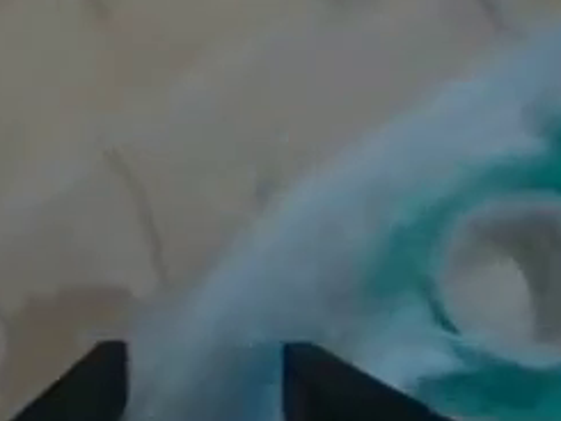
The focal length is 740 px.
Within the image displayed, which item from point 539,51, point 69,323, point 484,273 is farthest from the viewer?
point 539,51

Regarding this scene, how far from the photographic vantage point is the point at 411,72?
21.8 centimetres

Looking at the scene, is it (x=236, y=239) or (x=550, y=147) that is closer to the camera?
(x=236, y=239)

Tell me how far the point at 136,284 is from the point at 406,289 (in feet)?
0.229

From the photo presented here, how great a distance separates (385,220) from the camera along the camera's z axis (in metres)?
0.204

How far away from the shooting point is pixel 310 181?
20.4 centimetres

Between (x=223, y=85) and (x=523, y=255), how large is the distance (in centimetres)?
9.1

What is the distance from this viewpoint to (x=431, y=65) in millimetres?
220

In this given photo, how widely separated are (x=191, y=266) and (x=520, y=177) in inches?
3.61

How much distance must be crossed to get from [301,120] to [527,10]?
0.249ft

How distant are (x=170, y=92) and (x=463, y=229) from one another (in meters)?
0.085

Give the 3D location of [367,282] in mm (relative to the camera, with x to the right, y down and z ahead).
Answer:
(22, 19, 199)

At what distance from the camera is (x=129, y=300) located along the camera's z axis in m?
0.185

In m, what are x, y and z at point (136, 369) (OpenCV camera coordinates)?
(-0.036, 0.040, 0.181)

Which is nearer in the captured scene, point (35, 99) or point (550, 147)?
point (35, 99)

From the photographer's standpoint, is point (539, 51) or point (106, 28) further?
point (539, 51)

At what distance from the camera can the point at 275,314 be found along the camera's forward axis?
0.192 metres

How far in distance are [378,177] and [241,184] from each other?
0.122ft

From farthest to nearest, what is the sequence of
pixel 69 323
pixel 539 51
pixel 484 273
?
1. pixel 539 51
2. pixel 484 273
3. pixel 69 323

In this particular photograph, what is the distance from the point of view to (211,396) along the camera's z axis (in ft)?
0.603

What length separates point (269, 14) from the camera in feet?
0.687

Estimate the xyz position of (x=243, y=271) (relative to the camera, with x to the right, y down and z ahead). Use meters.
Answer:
(-0.010, 0.016, 0.192)

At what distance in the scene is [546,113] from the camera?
225 millimetres
